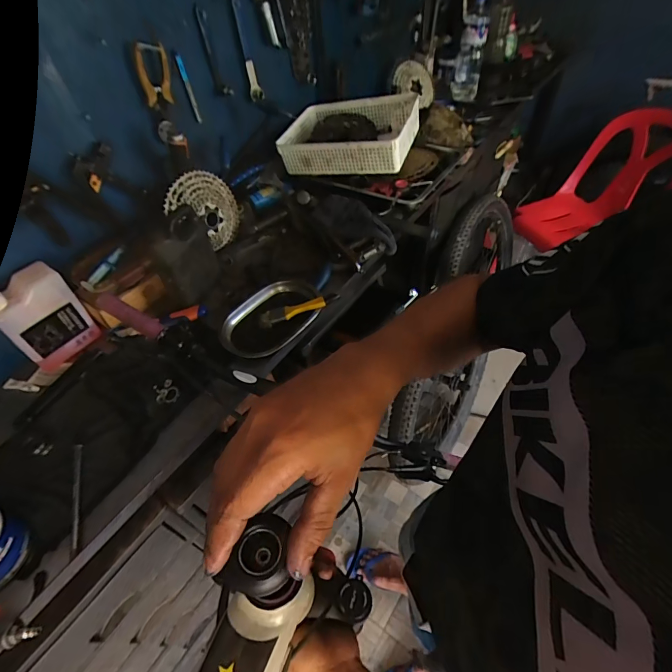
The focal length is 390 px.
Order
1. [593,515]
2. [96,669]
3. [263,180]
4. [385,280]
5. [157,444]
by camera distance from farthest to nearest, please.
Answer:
[385,280] → [263,180] → [96,669] → [157,444] → [593,515]

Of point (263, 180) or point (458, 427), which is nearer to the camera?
point (263, 180)

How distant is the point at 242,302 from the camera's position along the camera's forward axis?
32.39 inches

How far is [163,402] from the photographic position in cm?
69.2

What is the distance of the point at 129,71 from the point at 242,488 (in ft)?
2.619

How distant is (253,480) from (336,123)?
1.043m

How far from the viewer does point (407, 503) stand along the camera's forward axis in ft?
4.460

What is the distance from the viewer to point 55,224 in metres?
0.698

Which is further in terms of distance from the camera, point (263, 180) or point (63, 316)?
point (263, 180)

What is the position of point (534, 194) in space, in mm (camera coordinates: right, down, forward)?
(1000, -713, 1959)

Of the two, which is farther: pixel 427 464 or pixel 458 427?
pixel 458 427

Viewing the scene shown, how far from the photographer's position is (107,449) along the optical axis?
25.11 inches

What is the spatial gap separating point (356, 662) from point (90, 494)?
1.520 ft

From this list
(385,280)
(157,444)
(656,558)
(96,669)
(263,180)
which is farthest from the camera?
(385,280)

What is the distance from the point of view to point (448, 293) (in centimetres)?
39.7

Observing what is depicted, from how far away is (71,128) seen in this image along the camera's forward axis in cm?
67.8

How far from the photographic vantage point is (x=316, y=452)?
0.227 meters

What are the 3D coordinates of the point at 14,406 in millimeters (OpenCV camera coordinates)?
(-575, 126, 695)

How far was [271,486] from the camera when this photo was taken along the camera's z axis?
8.72 inches

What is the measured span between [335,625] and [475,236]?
153.7 centimetres

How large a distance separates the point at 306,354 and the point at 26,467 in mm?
542

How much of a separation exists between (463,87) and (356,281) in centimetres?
115.2

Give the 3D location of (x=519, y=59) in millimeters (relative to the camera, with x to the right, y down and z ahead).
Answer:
(757, -1142, 1602)
